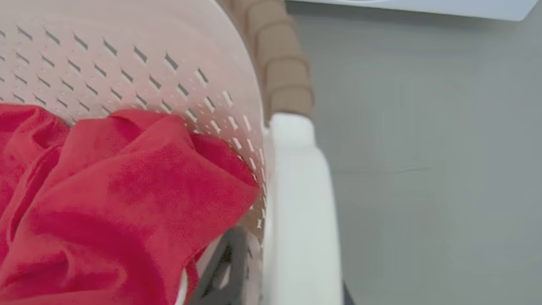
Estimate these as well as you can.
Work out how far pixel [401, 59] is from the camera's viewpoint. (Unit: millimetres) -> 241mm
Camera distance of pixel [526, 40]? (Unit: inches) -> 9.2in
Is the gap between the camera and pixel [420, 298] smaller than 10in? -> yes
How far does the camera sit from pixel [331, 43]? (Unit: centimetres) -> 25.1cm
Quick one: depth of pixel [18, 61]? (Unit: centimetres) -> 18.2cm
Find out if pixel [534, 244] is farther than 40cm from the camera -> no
